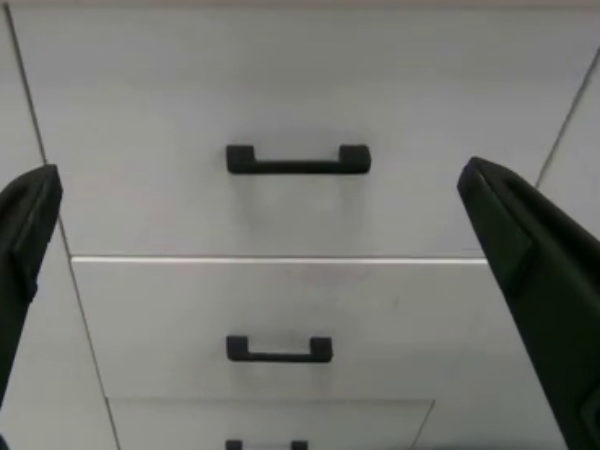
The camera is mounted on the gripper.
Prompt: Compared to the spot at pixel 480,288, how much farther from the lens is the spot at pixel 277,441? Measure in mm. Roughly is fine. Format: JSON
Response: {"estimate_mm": 160}

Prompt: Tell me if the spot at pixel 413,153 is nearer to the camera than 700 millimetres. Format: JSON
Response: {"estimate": true}

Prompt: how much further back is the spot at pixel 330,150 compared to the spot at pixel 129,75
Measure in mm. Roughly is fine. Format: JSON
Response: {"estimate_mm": 60}

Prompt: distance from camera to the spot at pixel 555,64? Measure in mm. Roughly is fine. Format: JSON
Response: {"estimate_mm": 364}

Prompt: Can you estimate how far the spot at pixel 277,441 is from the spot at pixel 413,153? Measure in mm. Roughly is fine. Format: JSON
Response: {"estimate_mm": 429}

